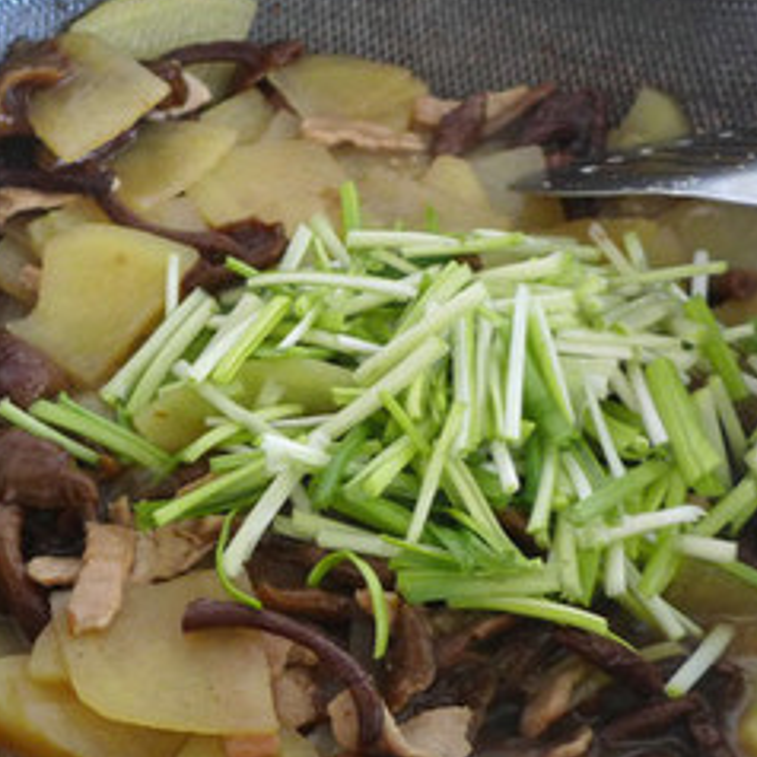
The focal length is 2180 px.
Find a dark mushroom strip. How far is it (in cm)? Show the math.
Pixel: (306, 640)
Edge pixels: (198, 599), (386, 707)
Size in pixels = sqrt((386 - 198)**2 + (707 - 599)**2) = 217 px
Physical size ~ 3.5 cm
Distance = focal length * physical size / size in pixels = 2180 * 3.5 / 217 = 35.2 cm
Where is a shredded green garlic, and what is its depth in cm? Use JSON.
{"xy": [507, 427], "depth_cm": 39.0}
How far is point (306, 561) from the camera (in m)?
0.39
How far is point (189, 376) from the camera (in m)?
0.40
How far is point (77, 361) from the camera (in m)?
0.41
